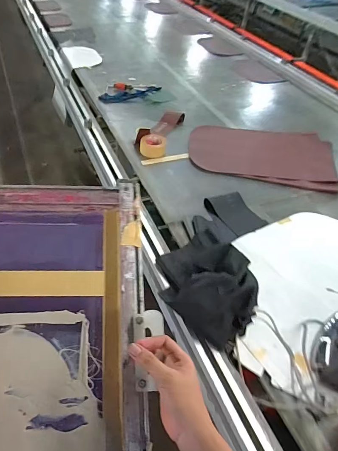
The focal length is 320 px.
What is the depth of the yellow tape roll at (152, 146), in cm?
136.7
